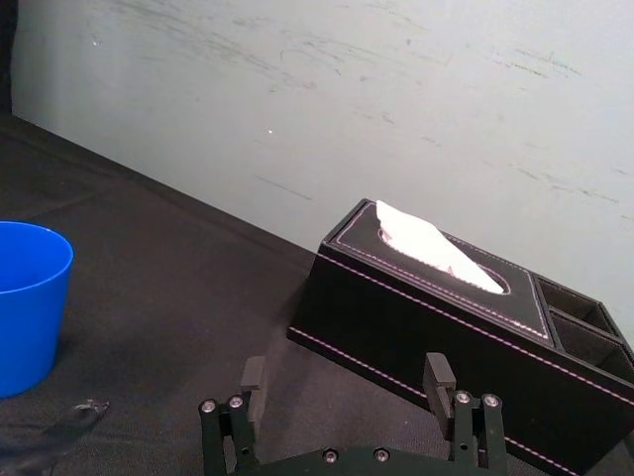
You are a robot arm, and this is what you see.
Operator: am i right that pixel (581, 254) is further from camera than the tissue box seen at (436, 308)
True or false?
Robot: True
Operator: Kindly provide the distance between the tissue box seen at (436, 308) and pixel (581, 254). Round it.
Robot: 18 in
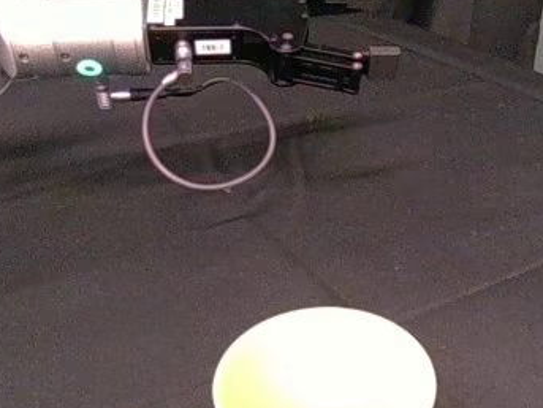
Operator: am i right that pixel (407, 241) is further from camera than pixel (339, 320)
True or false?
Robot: True
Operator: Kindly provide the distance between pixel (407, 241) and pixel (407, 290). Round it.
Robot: 2 in
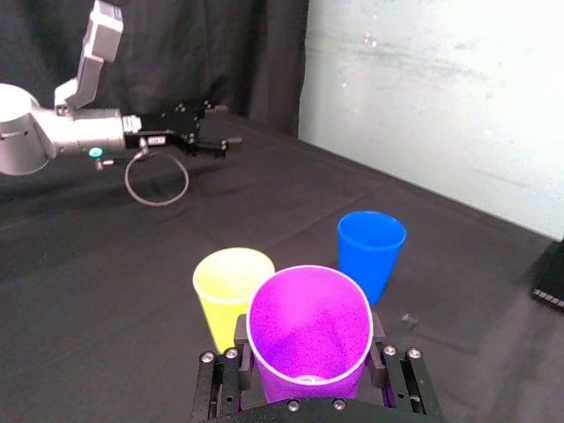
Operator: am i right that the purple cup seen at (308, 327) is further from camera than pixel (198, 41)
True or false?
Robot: False
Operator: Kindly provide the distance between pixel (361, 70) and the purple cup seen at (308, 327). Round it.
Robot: 34 in
